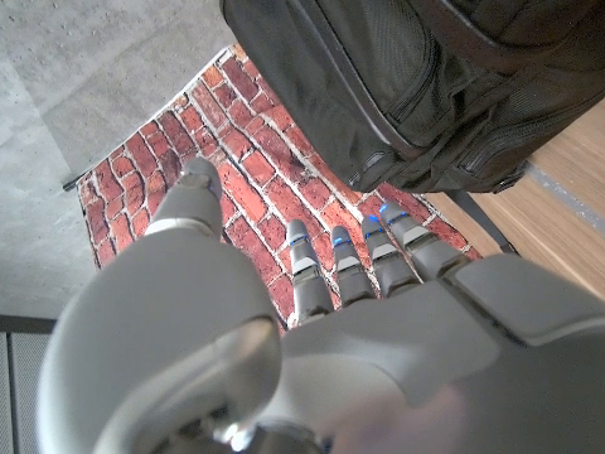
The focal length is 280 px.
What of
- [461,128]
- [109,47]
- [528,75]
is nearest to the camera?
[528,75]

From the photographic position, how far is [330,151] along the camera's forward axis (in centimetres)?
37.2

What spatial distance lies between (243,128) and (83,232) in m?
0.87

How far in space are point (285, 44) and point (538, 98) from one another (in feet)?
0.83

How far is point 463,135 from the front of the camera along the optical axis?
22.5 cm

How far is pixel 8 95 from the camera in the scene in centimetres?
81.6

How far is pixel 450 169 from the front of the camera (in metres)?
0.27

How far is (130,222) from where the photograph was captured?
0.84 m

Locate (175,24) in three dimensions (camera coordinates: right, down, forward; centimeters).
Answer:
(-37.5, -55.6, 88.2)

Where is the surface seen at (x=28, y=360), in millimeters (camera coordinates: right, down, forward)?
(-1155, 520, 1254)

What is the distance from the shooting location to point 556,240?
343 mm

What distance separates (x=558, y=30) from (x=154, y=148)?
3.529 feet

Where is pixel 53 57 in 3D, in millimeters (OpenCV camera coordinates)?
(-661, -416, 807)

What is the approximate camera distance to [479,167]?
0.753ft

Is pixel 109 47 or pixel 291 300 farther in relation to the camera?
pixel 109 47

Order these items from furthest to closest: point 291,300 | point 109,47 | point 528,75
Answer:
point 109,47
point 291,300
point 528,75

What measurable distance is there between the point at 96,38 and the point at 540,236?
1.11 meters

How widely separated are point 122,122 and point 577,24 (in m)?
1.16

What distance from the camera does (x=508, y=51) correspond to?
14.0 cm

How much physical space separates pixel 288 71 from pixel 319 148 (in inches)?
3.62

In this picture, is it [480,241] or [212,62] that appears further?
[212,62]

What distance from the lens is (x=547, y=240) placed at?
358mm

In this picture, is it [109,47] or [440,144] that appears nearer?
[440,144]
